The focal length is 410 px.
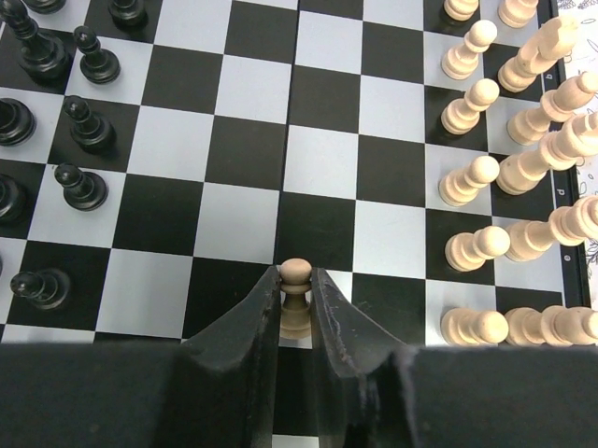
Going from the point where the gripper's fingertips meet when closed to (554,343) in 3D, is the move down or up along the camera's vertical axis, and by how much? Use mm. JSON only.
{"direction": "down", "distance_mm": 23}

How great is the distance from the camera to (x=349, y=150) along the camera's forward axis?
0.181 meters

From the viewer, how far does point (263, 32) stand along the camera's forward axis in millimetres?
192

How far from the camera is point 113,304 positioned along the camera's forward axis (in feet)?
0.496

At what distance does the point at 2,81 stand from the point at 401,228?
0.589ft

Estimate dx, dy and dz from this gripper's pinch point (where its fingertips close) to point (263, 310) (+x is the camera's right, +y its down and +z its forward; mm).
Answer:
(-8, 1, -49)

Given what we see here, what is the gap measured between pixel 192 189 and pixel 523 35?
7.40 inches

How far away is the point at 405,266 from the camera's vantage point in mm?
170

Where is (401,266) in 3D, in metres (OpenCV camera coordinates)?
(0.043, 0.018, 0.170)

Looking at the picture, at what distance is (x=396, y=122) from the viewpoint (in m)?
0.188

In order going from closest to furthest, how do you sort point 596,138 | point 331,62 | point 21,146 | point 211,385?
point 211,385
point 596,138
point 21,146
point 331,62

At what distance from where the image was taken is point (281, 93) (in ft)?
0.604

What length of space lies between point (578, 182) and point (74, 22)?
0.260 m

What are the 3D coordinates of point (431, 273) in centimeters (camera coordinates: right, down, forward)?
(5.6, 2.1, 17.1)

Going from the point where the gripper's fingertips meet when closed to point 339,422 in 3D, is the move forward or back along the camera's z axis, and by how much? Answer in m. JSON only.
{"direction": "back", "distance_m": 0.092}

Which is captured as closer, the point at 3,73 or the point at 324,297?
the point at 324,297

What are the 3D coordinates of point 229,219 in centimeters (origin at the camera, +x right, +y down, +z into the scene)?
(-2.8, -0.2, 16.6)

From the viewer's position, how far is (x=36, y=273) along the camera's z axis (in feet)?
0.442

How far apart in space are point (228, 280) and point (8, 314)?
0.080m

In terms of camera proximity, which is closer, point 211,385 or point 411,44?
point 211,385

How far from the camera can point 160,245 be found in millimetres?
159

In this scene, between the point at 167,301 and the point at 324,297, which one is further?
the point at 167,301

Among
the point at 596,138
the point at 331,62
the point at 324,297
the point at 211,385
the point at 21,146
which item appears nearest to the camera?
the point at 211,385

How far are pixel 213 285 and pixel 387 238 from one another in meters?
0.075

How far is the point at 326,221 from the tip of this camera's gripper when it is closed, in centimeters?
3.2

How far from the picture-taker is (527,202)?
7.31 inches
